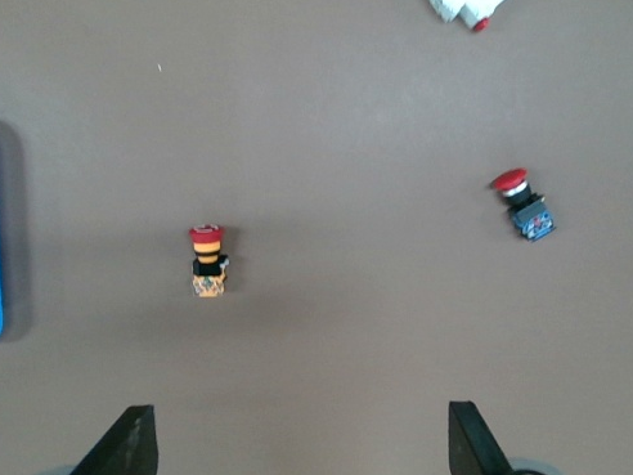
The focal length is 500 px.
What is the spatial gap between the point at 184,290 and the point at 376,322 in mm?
231

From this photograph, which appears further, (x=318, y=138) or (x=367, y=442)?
(x=367, y=442)

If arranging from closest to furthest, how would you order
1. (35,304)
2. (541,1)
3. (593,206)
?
(541,1)
(593,206)
(35,304)

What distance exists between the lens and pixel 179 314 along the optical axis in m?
0.604

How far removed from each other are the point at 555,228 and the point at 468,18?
0.839ft

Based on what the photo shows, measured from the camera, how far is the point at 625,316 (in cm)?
58.3

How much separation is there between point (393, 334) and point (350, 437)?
14.5cm

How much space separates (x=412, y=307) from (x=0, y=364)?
51.1 centimetres

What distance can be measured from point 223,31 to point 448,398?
0.505m

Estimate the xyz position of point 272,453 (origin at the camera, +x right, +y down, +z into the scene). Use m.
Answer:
(-0.056, 0.273, 0.632)

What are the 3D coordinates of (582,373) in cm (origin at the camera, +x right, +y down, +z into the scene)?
(32.6, 16.8, 59.8)

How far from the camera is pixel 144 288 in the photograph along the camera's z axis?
60.0 centimetres

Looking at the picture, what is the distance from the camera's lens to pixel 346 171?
0.566m

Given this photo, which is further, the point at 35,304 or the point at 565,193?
the point at 35,304

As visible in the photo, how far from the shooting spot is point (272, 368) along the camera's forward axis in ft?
2.006

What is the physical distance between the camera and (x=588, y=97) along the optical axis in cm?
54.2

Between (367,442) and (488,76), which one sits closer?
(488,76)

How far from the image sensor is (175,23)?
0.546 metres

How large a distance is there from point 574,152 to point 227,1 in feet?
1.386

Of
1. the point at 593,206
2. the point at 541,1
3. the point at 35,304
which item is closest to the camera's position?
the point at 541,1

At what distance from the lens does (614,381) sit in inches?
23.55

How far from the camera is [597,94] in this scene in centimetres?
54.1

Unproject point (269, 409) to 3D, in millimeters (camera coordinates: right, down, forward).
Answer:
(-58, 214, 621)
